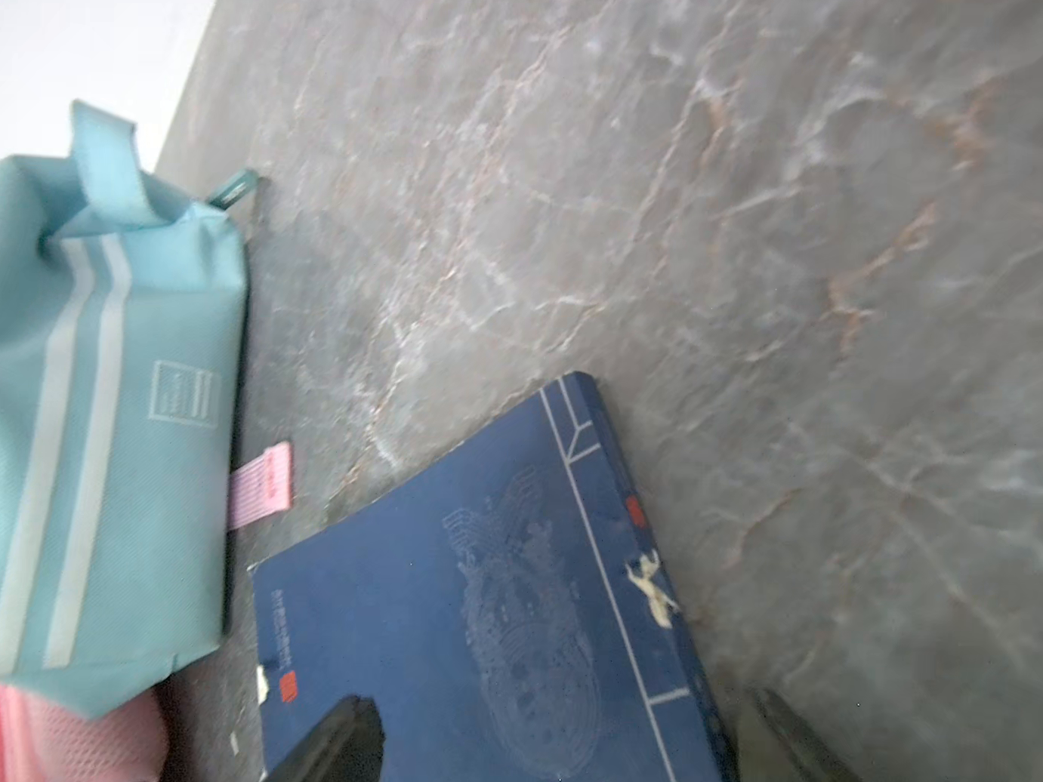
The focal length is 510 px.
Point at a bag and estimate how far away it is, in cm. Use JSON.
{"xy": [97, 285], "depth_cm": 21.6}
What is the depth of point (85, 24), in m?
0.342
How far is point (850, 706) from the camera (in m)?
0.087
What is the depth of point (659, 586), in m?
0.101
